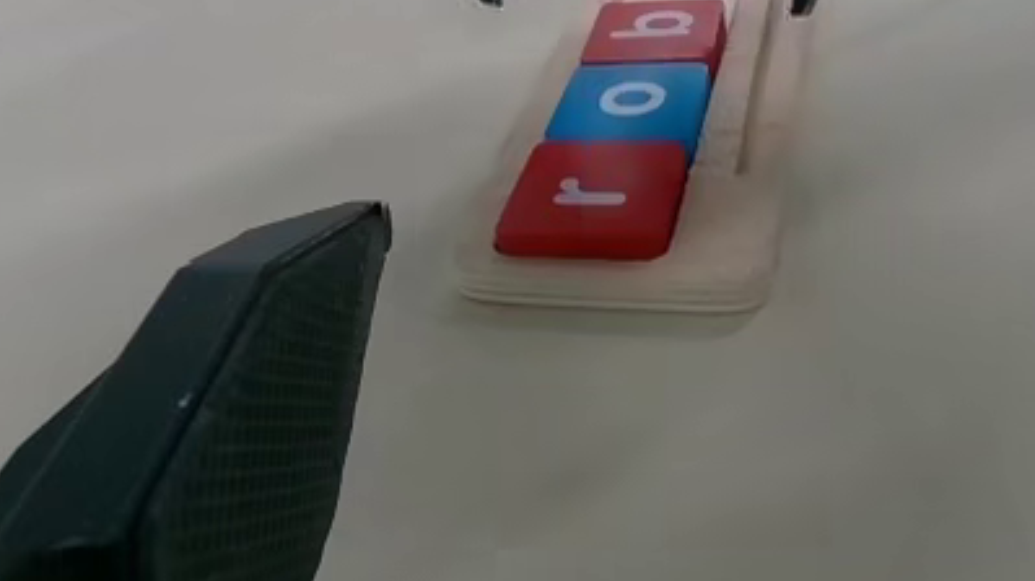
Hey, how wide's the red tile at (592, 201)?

3.6 centimetres

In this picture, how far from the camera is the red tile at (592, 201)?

20.9 centimetres

